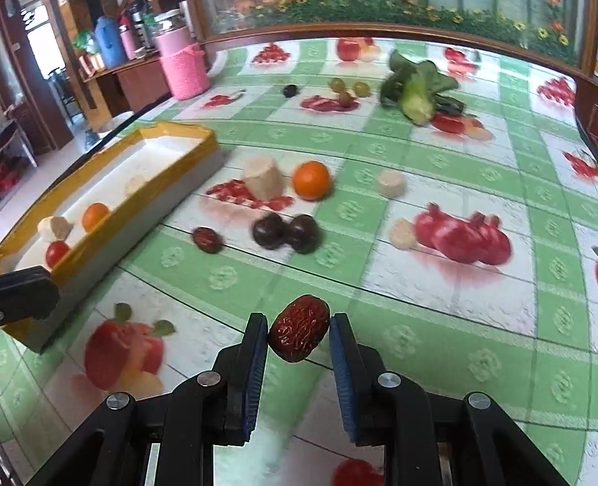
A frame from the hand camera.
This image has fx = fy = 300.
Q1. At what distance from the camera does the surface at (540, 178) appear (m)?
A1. Close to 0.253 meters.

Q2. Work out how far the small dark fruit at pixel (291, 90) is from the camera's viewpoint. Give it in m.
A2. Depth: 0.431 meters.

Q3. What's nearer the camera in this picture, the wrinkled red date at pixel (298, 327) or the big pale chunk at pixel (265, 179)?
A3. The wrinkled red date, I think.

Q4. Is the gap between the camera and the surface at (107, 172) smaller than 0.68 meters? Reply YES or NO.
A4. YES

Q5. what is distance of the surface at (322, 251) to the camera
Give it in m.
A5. It's 0.228 meters away.

